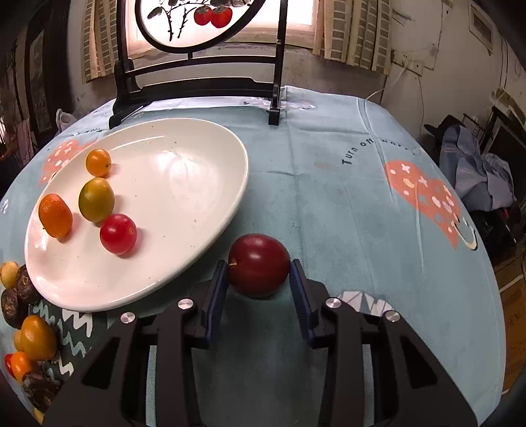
how far between the dark red plum at (259, 264) and the red cherry tomato at (118, 234) 10.0 cm
Let's figure out how wide the dark red plum is. 3.6 cm
How far from the camera would you say the dark red plum is? 10.9 cm
Please tell me the depth of the red cherry tomato as seen from the camera. 11.5 cm
